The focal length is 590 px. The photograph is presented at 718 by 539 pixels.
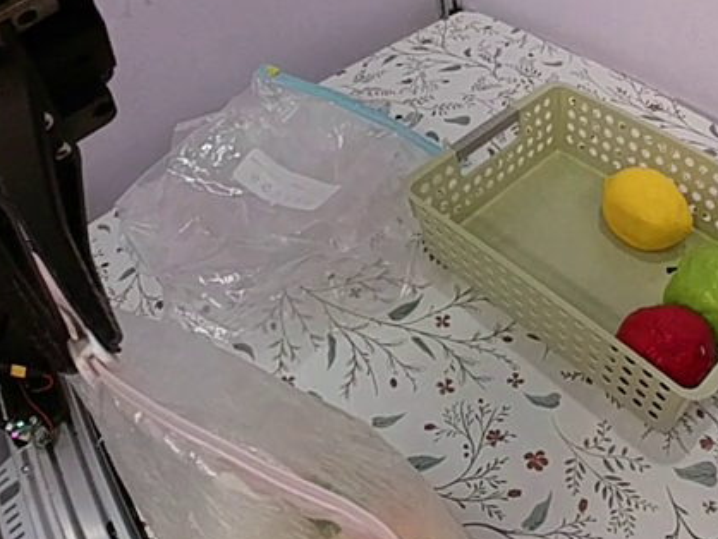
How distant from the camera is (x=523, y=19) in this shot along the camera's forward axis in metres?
0.772

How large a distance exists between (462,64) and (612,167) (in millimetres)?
289

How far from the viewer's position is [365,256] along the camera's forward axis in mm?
503

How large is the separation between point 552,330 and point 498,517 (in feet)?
0.472

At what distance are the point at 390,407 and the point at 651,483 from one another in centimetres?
20.5

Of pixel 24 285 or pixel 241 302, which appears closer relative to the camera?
pixel 24 285

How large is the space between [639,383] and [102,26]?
1.193 feet

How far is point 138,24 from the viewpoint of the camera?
0.634 meters

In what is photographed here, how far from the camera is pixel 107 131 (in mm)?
682

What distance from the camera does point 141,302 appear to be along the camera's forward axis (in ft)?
1.920

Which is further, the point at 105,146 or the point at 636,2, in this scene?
the point at 105,146

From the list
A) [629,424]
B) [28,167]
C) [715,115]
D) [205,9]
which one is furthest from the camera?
[205,9]

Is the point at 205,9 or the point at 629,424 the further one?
the point at 205,9

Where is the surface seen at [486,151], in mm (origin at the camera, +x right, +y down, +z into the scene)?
(129, -119, 575)

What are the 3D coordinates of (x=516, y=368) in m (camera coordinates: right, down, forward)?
(0.122, 0.077, 0.443)

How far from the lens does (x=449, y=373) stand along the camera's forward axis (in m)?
0.453

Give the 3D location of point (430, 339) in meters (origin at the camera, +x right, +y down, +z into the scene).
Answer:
(0.059, 0.057, 0.478)

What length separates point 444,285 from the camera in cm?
51.0

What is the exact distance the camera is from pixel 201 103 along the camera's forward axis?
0.749 metres

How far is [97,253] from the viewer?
65.7cm

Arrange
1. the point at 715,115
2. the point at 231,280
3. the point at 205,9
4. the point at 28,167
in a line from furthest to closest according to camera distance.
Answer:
the point at 205,9
the point at 715,115
the point at 231,280
the point at 28,167

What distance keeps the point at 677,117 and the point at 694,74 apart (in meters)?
0.059

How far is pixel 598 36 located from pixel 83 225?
69.9cm
